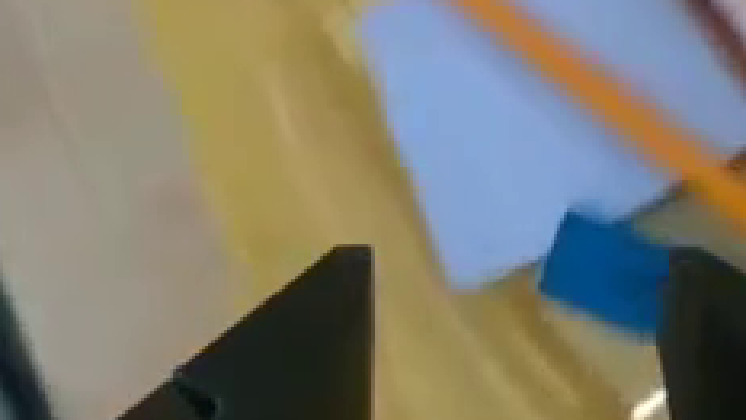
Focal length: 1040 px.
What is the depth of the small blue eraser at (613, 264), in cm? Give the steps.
Actual span ~ 2.2 cm
Edge pixels: (589, 320), (631, 226)
Apparent span = sqrt((631 - 589)**2 + (320 - 226)**2) = 103 px
Depth = focal length * actual span / apparent span = 1040 * 2.2 / 103 = 22.2 cm
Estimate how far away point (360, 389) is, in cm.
9.0
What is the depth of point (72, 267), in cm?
33.3
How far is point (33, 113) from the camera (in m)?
0.359
